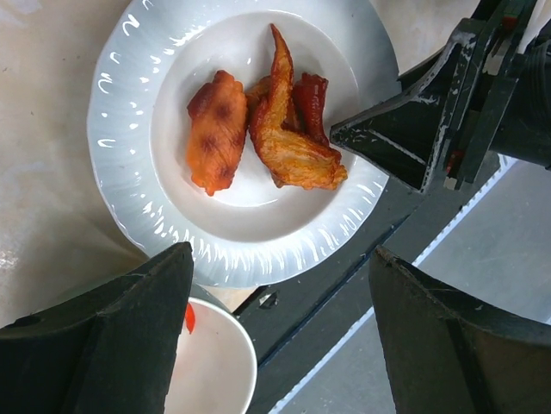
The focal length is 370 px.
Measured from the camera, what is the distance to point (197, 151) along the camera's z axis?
9.01 inches

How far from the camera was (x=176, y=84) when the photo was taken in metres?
0.231

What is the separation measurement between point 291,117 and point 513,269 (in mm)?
418

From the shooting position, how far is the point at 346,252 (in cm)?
34.8

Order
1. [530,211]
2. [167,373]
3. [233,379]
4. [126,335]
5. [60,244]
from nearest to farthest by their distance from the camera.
[126,335], [167,373], [60,244], [233,379], [530,211]

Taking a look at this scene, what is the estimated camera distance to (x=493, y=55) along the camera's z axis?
0.564 ft

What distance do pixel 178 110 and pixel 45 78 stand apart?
0.075m

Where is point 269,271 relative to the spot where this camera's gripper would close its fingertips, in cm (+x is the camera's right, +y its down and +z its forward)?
(-0.5, 2.8, 12.9)

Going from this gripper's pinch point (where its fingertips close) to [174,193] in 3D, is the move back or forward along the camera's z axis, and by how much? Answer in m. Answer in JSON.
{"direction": "forward", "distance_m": 0.097}

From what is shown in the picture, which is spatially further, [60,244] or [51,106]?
[60,244]

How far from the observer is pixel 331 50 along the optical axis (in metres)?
0.251

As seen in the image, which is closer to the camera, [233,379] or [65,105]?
[65,105]

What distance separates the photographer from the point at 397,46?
0.300 m

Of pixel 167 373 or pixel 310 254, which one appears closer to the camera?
pixel 167 373

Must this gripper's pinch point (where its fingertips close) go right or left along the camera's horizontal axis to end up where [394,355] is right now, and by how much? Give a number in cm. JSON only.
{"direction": "right", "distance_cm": 3.6}

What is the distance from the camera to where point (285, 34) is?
9.44 inches

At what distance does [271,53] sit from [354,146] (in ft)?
0.271

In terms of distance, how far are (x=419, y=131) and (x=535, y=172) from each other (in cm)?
32.0

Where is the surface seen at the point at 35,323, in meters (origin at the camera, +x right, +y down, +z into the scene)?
(-0.048, 0.023, 0.074)

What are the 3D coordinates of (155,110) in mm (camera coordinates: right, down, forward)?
(-74, -59, 228)

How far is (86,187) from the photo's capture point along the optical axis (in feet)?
0.761

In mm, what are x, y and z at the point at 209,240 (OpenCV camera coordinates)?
(-46, 23, 258)

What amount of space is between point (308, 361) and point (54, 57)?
12.90 inches

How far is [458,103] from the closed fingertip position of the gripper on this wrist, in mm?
122

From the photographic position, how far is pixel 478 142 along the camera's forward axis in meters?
0.196

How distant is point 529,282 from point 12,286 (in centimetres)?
60.5

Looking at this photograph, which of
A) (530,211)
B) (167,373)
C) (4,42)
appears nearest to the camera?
(167,373)
